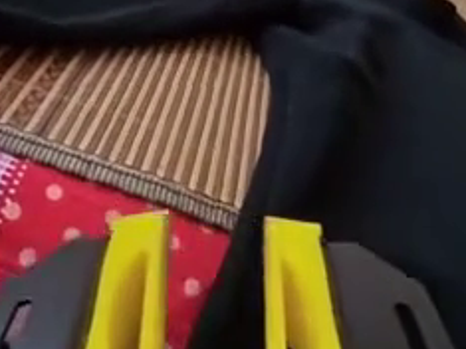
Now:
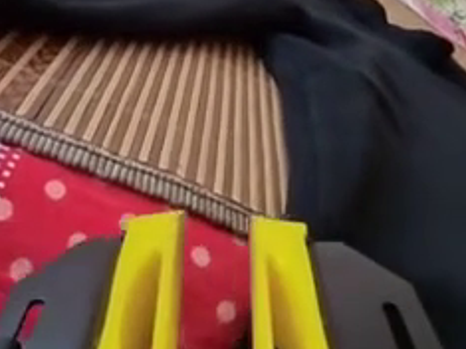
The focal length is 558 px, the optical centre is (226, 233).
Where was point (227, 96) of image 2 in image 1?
[216, 92]
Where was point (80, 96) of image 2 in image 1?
[81, 106]
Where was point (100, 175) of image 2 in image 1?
[91, 179]
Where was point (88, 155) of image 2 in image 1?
[81, 162]
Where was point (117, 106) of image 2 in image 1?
[114, 112]
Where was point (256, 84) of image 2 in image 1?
[247, 77]
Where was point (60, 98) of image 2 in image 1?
[64, 110]
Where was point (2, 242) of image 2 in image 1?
[14, 237]
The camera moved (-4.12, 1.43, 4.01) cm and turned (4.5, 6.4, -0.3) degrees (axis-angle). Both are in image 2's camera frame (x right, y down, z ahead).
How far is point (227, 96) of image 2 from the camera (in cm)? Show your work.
In image 1: (216, 92)
Lens distortion: small
With the camera's turn undone = (216, 92) rotated by (-4.5, -6.4, 0.3) degrees = (155, 137)
Parallax in x = 155 − 227 = -72 px
Pixels from centre = 155 − 226 = -71 px
Depth = (focal length × move right − pixels from centre × move ahead) ÷ parallax = (558 × (-4.12) − (-71) × 4.01) ÷ (-72) = (-2298.96 − (-284.71)) ÷ (-72) = -2014.25 ÷ (-72) = 28.0 cm
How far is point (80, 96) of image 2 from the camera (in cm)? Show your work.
In image 1: (81, 106)
Lens distortion: too large to triangulate
Estimated depth ≈ 21.9 cm
